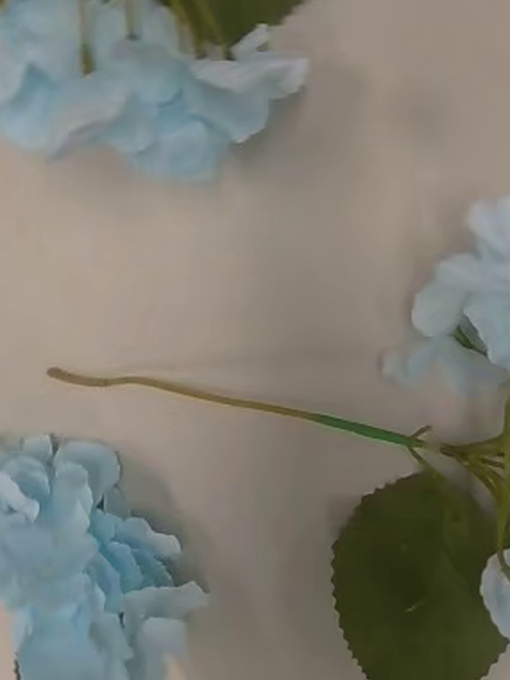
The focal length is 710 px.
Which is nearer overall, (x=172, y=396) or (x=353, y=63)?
(x=353, y=63)

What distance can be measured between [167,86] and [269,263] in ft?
0.31

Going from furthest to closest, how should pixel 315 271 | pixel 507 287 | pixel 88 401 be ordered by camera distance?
pixel 88 401 > pixel 315 271 > pixel 507 287

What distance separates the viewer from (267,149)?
11.71 inches

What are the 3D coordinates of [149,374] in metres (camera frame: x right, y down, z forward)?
(-0.052, 0.018, 0.351)

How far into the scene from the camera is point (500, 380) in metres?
0.28

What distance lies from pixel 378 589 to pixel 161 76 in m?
0.23

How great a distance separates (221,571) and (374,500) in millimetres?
100

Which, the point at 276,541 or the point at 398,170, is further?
the point at 276,541

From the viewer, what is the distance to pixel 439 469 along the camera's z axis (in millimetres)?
299

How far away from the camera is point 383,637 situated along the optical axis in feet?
1.02

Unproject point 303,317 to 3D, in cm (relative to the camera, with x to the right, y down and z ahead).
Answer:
(2.1, -0.9, 30.9)

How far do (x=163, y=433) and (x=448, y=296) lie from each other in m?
0.16

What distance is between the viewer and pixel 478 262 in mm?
247

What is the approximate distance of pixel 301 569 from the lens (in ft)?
1.12

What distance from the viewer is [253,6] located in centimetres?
28.2

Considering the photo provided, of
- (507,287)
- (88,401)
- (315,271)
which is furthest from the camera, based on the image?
(88,401)

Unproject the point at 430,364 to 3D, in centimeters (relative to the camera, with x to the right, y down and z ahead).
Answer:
(7.2, 1.0, 29.0)

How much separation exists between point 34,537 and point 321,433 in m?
0.15

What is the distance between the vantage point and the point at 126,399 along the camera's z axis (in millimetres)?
360

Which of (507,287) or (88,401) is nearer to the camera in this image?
(507,287)

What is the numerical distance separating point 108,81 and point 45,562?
8.52 inches

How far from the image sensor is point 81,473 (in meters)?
0.35
